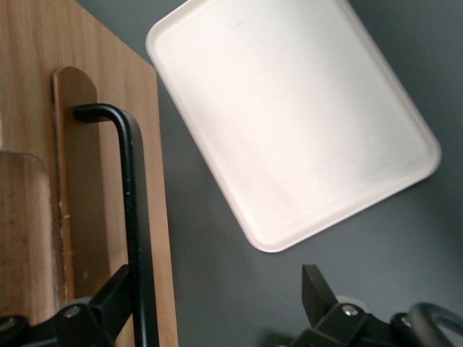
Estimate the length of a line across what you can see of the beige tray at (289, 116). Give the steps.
Real size: about 27.6 cm
Edges: (198, 147), (379, 50)
Size in the image = sqrt((379 - 198)^2 + (147 - 50)^2) = 205 px
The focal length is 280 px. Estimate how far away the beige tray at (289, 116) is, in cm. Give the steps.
Depth = focal length * real size / size in the image = 280 * 27.6 / 205 = 37.7 cm
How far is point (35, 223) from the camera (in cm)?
14.0
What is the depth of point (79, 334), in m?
0.082
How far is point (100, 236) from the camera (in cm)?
16.0
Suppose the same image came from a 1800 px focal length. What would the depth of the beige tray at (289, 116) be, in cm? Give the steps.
Depth = focal length * real size / size in the image = 1800 * 27.6 / 205 = 242.3 cm
